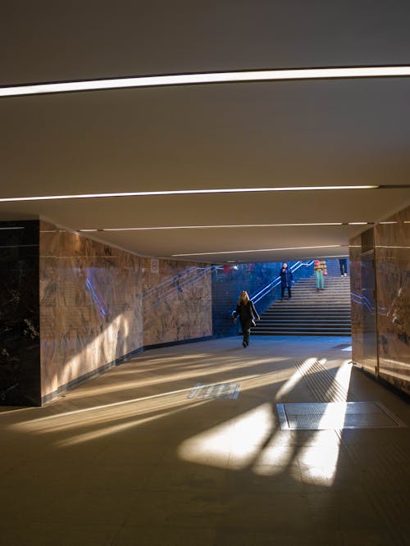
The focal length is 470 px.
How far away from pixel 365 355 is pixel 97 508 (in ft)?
24.3

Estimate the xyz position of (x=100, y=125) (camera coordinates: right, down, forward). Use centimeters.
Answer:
(-78, -110, 346)

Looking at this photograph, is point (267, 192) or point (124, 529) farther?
point (267, 192)

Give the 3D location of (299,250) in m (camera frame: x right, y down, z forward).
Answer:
(2.84, -0.68, 13.95)

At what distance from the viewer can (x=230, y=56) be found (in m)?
2.51

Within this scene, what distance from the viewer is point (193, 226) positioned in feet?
28.5

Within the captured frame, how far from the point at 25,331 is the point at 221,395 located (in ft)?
11.0

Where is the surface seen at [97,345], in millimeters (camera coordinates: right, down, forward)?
(-2359, 1600, 10258)

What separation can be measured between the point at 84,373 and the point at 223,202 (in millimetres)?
4976

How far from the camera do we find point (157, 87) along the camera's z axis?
2.87 meters

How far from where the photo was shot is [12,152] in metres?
4.05

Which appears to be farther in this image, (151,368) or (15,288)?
(151,368)

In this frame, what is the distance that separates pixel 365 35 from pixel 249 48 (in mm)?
578

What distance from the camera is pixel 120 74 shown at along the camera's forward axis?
2.69m

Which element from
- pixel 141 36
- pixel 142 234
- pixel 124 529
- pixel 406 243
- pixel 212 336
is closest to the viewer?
pixel 141 36

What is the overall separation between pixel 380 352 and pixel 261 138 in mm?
6189

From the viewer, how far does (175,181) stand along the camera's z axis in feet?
16.9

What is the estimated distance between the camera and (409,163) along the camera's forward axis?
4.65 meters

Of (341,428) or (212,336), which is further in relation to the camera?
(212,336)

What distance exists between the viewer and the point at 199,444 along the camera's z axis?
17.3 ft

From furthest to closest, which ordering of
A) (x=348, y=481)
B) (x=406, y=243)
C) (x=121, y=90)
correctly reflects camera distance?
(x=406, y=243) > (x=348, y=481) > (x=121, y=90)

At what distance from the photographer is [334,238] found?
36.3ft

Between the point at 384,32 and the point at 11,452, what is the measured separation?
5.32 metres
